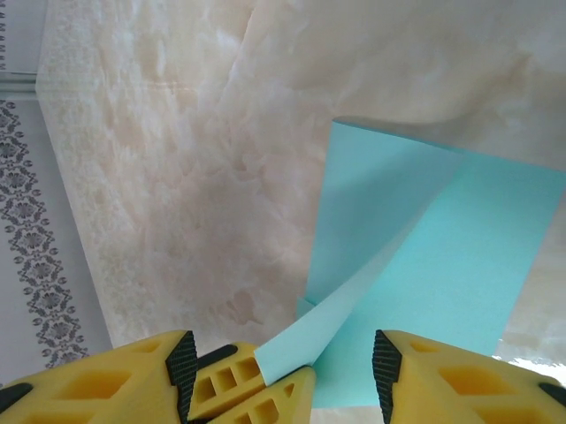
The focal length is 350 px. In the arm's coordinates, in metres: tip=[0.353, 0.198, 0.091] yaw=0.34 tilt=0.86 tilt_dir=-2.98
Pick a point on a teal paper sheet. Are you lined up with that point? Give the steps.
Teal paper sheet: at (448, 286)
Spot straight below the gripper: (429, 261)
Offset right in the picture: about 0.009 m
Offset up in the picture: about -0.008 m
Picture right, in the arm's axes = (cos(yaw), sin(yaw)) = (cos(0.34), sin(0.34)) = (0.943, 0.333)
Picture up, in the arm's axes = (-sin(yaw), cos(yaw)) = (-0.333, 0.943)
Move = offset right * picture right + offset up * picture up = 0.009 * (0.943, 0.333) + (-0.008) * (-0.333, 0.943) = (0.011, -0.005) m
New position = tip + move = (0.353, 0.198) + (0.011, -0.005) = (0.364, 0.193) m
Length of the move = sqrt(0.011^2 + (-0.005)^2) = 0.012 m
Lined up (within 0.02 m)? 0.012 < 0.02, so yes
